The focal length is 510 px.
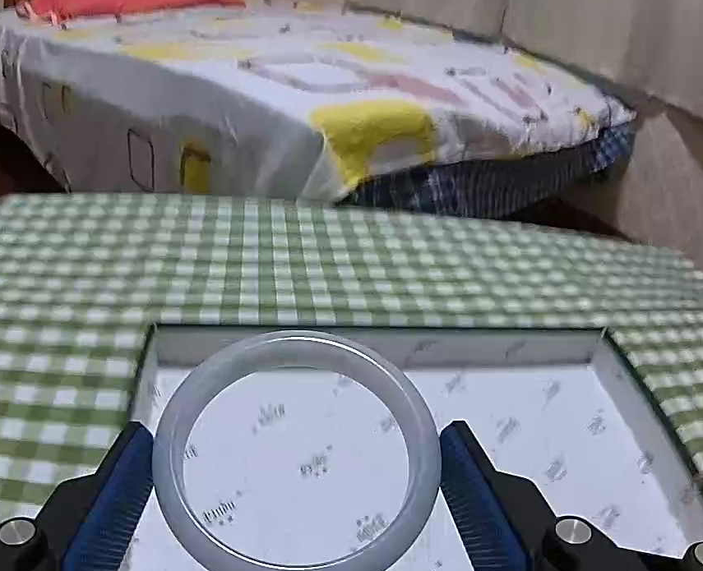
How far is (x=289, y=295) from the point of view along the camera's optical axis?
0.403 m

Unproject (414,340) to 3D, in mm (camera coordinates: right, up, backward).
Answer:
(41, -35, -328)

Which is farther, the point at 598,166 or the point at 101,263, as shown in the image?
the point at 598,166

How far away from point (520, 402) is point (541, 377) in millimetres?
35

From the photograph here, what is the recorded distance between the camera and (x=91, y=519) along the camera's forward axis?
73 mm

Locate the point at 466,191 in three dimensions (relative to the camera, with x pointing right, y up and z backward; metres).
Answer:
(0.199, 0.161, -0.850)

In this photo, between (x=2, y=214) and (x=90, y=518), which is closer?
(x=90, y=518)

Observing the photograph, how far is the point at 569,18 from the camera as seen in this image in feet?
4.773

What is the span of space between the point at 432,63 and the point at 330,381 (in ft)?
3.302

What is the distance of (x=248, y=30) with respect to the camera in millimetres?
1187

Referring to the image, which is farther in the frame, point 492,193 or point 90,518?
point 492,193

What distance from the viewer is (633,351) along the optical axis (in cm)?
39.6

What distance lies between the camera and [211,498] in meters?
0.234

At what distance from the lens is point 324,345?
0.138 metres

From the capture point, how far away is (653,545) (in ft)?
0.774

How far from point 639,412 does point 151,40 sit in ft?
3.661

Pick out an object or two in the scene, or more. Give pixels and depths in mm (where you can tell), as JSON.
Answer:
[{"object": "shallow white-lined box", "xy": [663, 435], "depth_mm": 280}, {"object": "pale jade bangle", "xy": [216, 563]}, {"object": "bed", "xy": [298, 103], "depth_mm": 601}]

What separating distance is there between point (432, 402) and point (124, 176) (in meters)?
0.790
